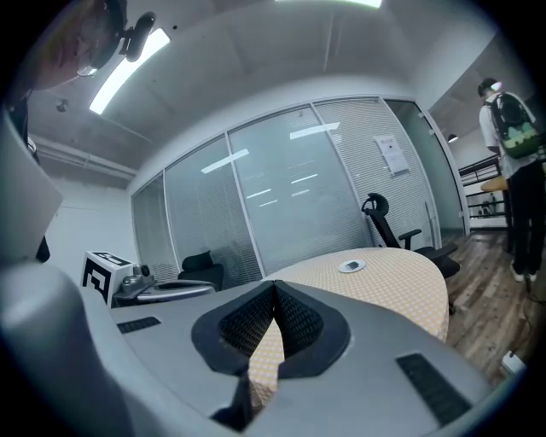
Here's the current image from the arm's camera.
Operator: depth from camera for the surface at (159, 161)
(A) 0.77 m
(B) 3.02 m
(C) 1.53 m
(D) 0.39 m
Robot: (C)
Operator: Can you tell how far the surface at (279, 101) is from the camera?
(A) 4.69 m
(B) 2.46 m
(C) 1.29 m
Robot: (C)
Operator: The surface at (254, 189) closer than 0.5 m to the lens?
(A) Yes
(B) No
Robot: (B)
